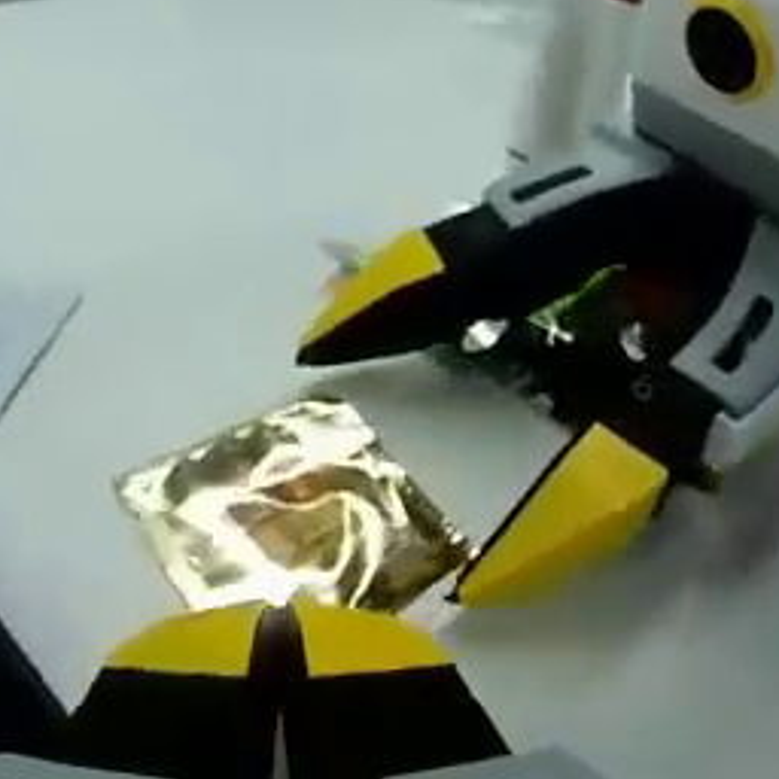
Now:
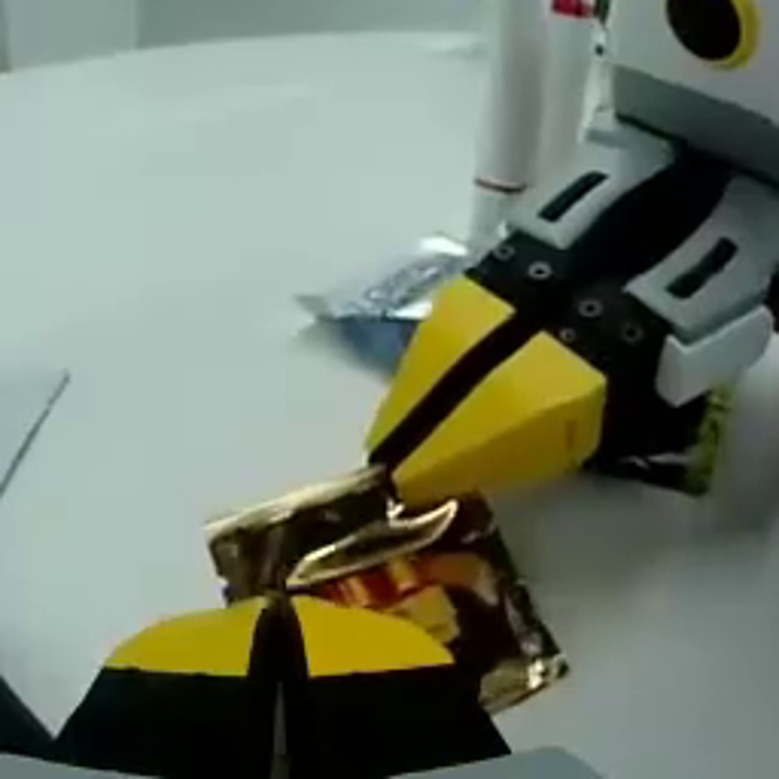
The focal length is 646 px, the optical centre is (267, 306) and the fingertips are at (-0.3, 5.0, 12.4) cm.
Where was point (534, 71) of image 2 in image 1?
[580, 51]
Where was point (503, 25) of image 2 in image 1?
[556, 2]
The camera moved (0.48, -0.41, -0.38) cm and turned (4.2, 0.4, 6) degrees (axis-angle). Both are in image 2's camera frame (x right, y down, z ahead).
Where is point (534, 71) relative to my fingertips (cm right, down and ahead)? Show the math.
Same point in image 1: (580, 51)
Lens distortion: too large to triangulate
Depth ≈ 26.7 cm
Right of the camera ≈ 12.4 cm
Down from the camera ≈ -10.9 cm
Offset = (right, down, depth) - fingertips = (12.4, -10.9, 26.7) - (-0.3, 5.0, 12.4) = (12.7, -15.9, 14.3) cm
Between the fingers? no
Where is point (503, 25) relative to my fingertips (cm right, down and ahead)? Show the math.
Same point in image 1: (556, 2)
Lens distortion: too large to triangulate
Depth ≈ 25.9 cm
Right of the camera ≈ 10.7 cm
Down from the camera ≈ -12.7 cm
Offset = (right, down, depth) - fingertips = (10.7, -12.7, 25.9) - (-0.3, 5.0, 12.4) = (11.0, -17.7, 13.5) cm
Between the fingers? no
